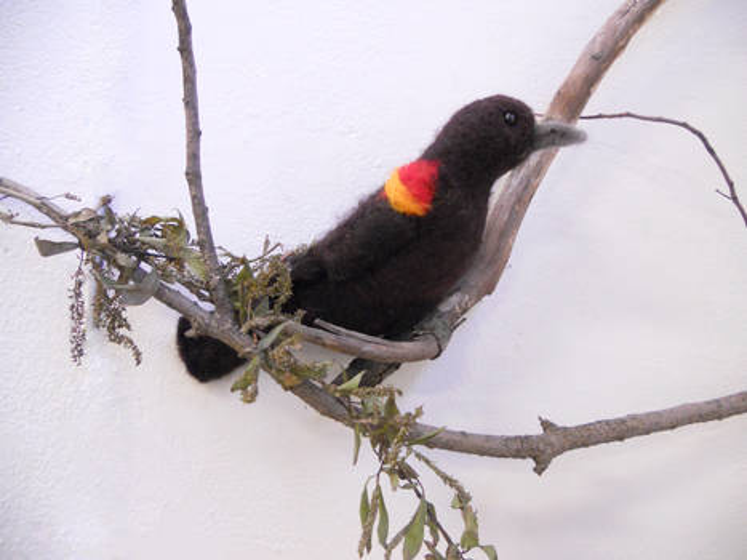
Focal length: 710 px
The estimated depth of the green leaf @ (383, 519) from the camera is 33.7 cm.
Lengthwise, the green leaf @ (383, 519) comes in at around 2.9 cm.
